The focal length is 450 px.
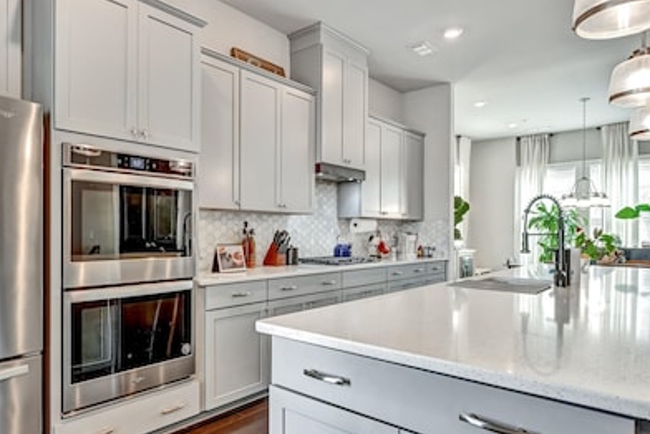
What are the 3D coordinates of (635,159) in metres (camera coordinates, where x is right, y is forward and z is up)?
(4.63, 7.09, 0.84)

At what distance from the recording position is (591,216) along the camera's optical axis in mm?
7448

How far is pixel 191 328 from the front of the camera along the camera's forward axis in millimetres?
2671

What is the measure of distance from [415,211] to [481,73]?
5.50 feet

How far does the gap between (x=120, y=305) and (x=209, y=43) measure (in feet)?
6.93

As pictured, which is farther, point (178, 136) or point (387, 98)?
point (387, 98)

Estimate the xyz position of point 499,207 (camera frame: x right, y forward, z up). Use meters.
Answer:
(3.08, 8.25, 0.15)

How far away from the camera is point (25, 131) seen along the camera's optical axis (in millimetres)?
1978

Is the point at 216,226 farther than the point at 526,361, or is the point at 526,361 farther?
the point at 216,226

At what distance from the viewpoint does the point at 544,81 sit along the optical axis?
5405mm

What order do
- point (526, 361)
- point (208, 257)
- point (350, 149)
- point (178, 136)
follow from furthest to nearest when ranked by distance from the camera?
point (350, 149), point (208, 257), point (178, 136), point (526, 361)

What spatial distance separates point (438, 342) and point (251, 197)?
2.51 m

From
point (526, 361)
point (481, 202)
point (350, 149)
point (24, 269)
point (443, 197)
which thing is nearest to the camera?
point (526, 361)

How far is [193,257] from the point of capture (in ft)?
8.86

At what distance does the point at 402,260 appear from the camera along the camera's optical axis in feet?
15.7

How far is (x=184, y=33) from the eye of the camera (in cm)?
276

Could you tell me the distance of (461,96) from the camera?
598cm

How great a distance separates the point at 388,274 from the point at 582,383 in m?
3.50

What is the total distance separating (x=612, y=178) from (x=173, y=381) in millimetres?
7201

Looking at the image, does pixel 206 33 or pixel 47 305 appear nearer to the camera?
pixel 47 305

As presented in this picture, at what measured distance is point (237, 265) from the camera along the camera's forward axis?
11.1ft

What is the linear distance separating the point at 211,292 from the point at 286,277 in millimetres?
618

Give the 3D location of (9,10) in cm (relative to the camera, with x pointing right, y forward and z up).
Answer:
(-162, 225, 105)
